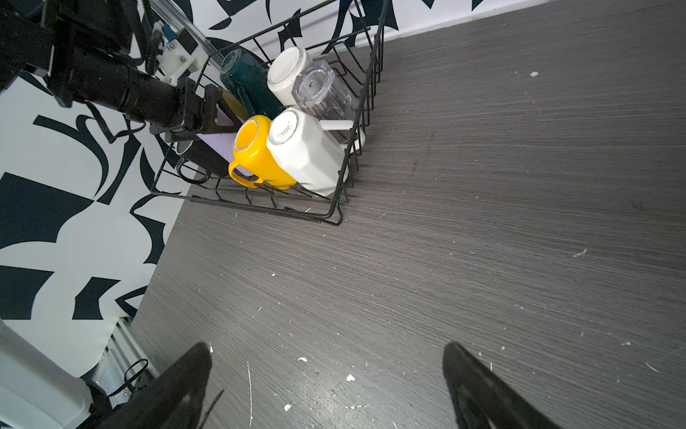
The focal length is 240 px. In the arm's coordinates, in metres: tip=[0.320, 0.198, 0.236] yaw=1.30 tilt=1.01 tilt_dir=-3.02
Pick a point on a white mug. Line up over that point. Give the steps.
White mug: pixel (306, 151)
Going straight down, the gripper lands at: (436, 343)
Gap right in the picture ≈ -0.091 m
Gap up in the picture ≈ 0.192 m
Picture right, in the arm's axes = (cos(yaw), sin(yaw)) = (cos(1.30), sin(1.30)) = (0.267, 0.964)
Picture up, in the arm's axes = (-sin(yaw), cos(yaw)) = (-0.964, 0.267)
Move = gap right × picture right + gap up × picture up = -0.091 × (0.267, 0.964) + 0.192 × (-0.964, 0.267) = (-0.209, -0.036) m
Target = tip + move = (0.320, 0.198) + (-0.209, -0.036) = (0.111, 0.162) m
Length of the move = √((-0.209)² + (-0.036)²) = 0.212 m
Lined up before the move (within 0.02 m)? 0.212 ≥ 0.02, so no
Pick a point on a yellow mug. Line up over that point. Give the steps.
Yellow mug: pixel (253, 157)
Going straight down, the gripper lands at: (436, 343)
Gap right in the picture ≈ -0.184 m
Gap up in the picture ≈ 0.221 m
Picture right, in the arm's axes = (cos(yaw), sin(yaw)) = (cos(1.30), sin(1.30)) = (0.267, 0.964)
Picture up, in the arm's axes = (-sin(yaw), cos(yaw)) = (-0.964, 0.267)
Move = gap right × picture right + gap up × picture up = -0.184 × (0.267, 0.964) + 0.221 × (-0.964, 0.267) = (-0.262, -0.118) m
Target = tip + move = (0.320, 0.198) + (-0.262, -0.118) = (0.058, 0.080) m
Length of the move = √((-0.262)² + (-0.118)²) = 0.287 m
Lined up before the move (within 0.02 m)? 0.287 ≥ 0.02, so no
